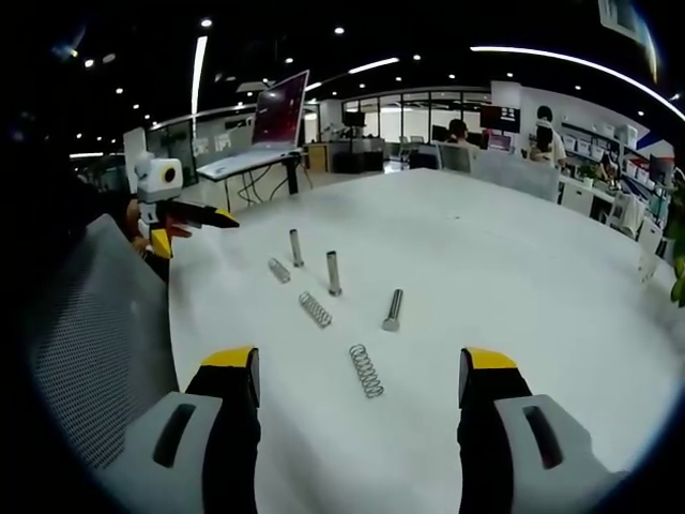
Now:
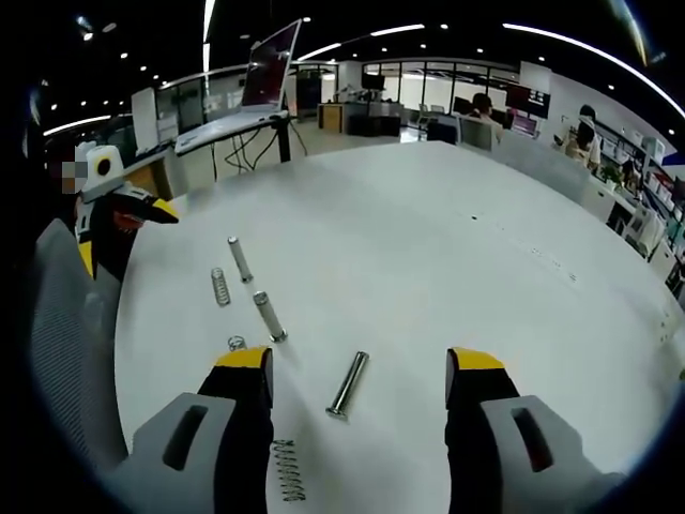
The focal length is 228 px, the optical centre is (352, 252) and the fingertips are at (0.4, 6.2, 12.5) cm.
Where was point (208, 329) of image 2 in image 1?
[274, 308]
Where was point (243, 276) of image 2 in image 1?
[297, 263]
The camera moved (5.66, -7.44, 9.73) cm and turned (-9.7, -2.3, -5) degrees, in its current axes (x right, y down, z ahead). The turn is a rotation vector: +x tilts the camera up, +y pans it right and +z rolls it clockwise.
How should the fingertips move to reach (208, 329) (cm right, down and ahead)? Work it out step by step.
Same point in image 1: (274, 308)
Lens distortion: too large to triangulate
Depth by eye ≈ 18.9 cm
Right of the camera ≈ -14.7 cm
Down from the camera ≈ 7.9 cm
From the fingertips = (right, down, depth) - fingertips = (-14.7, 7.9, 18.9) - (0.4, 6.2, 12.5) = (-15.1, 1.7, 6.4) cm
Between the fingers? no
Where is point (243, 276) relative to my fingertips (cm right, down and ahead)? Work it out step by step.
Same point in image 1: (297, 263)
Lens distortion: too large to triangulate
Depth by eye ≈ 24.0 cm
Right of the camera ≈ -12.5 cm
Down from the camera ≈ 2.8 cm
From the fingertips = (right, down, depth) - fingertips = (-12.5, 2.8, 24.0) - (0.4, 6.2, 12.5) = (-12.9, -3.4, 11.5) cm
Between the fingers? no
